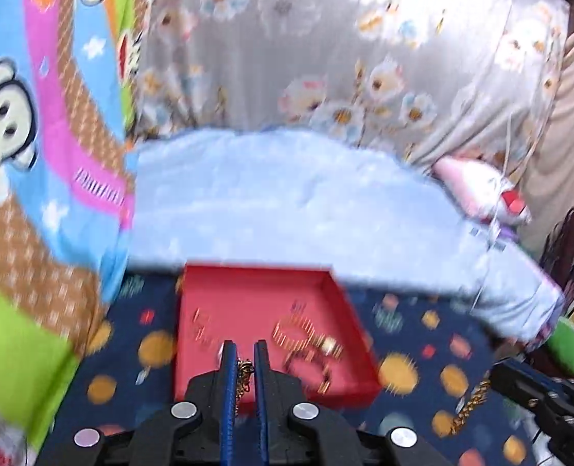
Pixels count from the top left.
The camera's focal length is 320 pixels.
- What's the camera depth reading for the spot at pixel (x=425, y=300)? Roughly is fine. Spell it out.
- fifty-nine centimetres
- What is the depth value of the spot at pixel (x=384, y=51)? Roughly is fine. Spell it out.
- one hundred one centimetres
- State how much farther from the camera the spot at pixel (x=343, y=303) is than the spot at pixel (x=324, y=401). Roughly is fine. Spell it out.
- fifteen centimetres
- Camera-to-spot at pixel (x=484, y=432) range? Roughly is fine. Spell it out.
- thirty-three centimetres
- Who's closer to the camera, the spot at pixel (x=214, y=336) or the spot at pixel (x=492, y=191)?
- the spot at pixel (x=214, y=336)
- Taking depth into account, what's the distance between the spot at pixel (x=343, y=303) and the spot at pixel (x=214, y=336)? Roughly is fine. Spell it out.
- twenty centimetres
